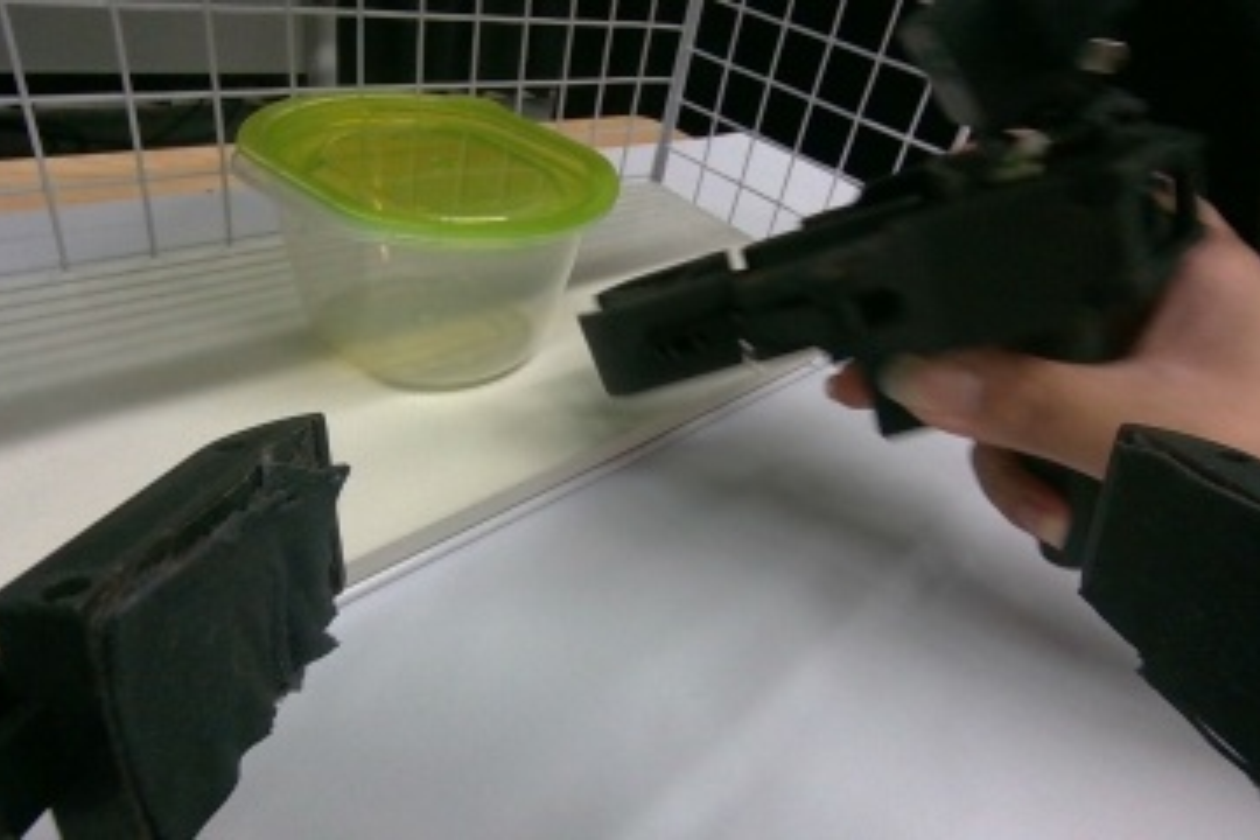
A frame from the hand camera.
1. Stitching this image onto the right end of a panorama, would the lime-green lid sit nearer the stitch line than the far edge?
Yes.
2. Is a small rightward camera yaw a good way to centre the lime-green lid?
No.
